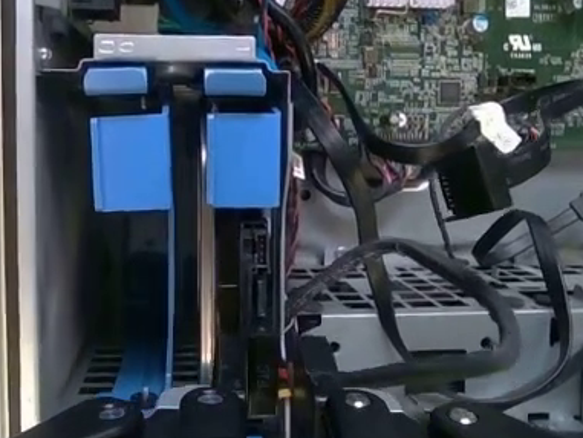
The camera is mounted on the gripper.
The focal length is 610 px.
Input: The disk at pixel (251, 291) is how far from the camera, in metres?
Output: Roughly 0.176m from the viewpoint.
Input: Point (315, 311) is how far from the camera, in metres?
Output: Roughly 0.241m from the viewpoint.
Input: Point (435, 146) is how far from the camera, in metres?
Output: Roughly 0.198m from the viewpoint.
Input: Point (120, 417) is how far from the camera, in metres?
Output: Roughly 0.108m from the viewpoint.
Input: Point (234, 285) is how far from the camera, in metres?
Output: Roughly 0.176m from the viewpoint.
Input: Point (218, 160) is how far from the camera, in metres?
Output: Roughly 0.165m from the viewpoint.
